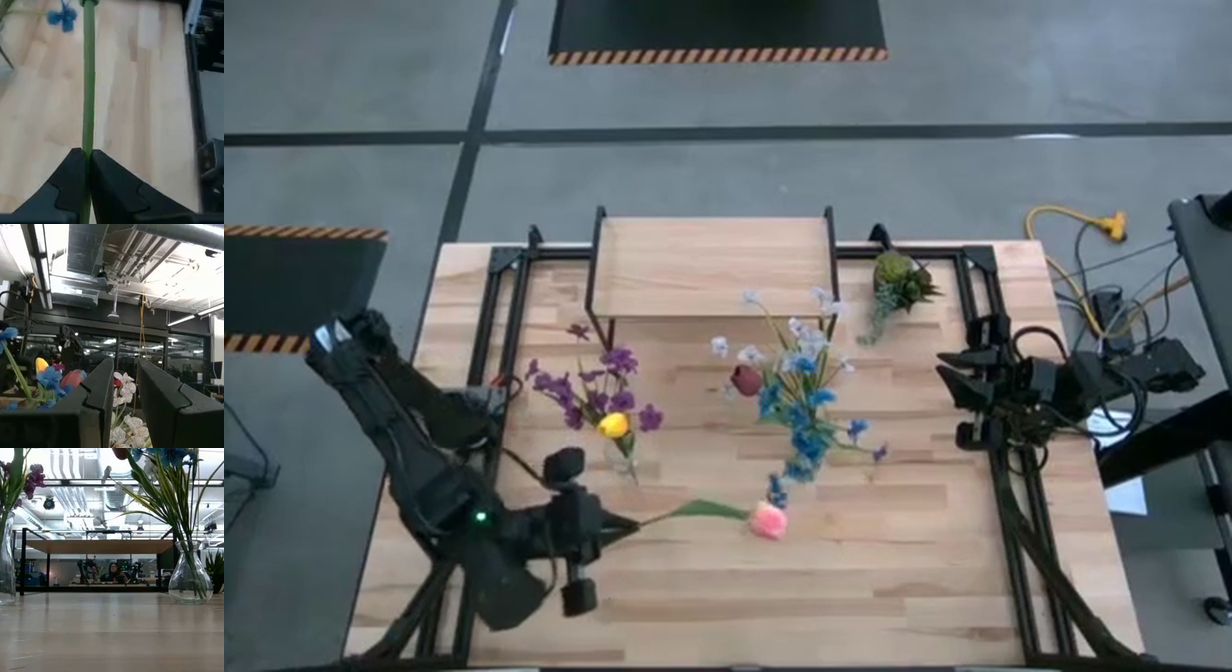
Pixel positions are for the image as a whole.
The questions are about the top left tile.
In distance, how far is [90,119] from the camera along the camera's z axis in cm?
11.2

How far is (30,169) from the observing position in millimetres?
358

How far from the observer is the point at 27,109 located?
0.41 meters

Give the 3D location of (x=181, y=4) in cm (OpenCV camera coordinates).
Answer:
(16.6, -26.5, 67.3)

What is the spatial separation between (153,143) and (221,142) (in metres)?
0.10

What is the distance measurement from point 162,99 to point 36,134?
0.773 feet

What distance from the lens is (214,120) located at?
1.637ft

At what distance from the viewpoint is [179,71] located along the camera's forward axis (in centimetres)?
53.9

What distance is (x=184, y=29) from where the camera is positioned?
0.62 m

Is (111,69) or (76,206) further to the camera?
(111,69)

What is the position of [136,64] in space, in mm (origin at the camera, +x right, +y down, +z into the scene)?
(46, -94, 526)

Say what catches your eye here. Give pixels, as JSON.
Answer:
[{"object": "stem", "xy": [87, 89]}]

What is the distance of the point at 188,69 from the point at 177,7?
0.706ft

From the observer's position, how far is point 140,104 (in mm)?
472

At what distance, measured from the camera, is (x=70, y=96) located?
449mm

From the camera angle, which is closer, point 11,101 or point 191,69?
point 11,101

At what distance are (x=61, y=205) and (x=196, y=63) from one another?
1.777 ft

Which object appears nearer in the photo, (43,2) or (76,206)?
(76,206)
